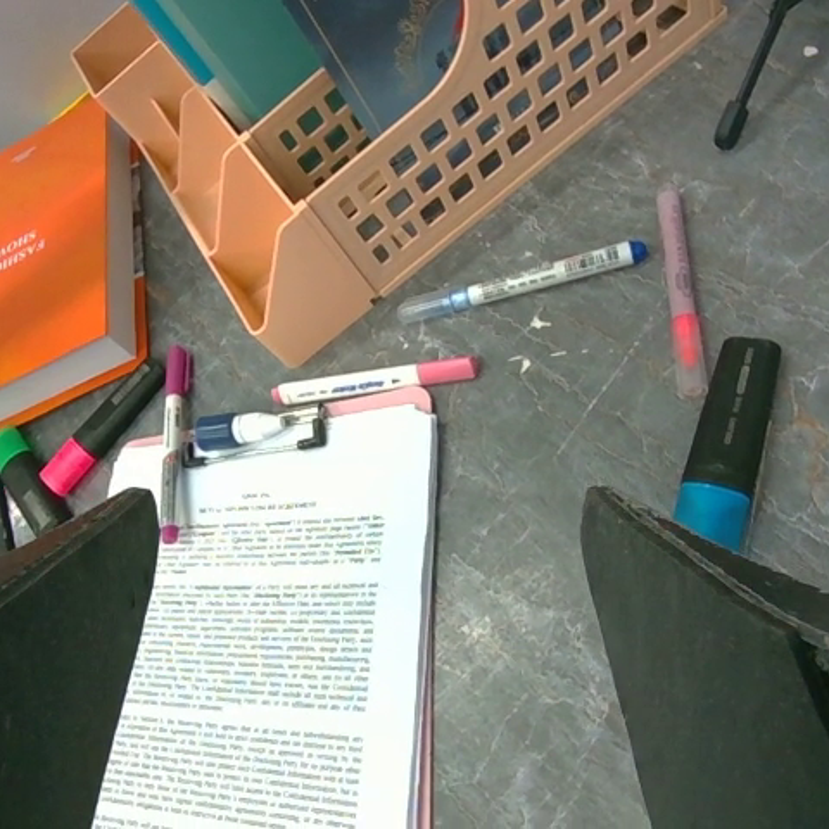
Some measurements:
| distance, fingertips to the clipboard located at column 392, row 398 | 25.8 cm |
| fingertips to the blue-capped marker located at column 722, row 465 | 21.2 cm |
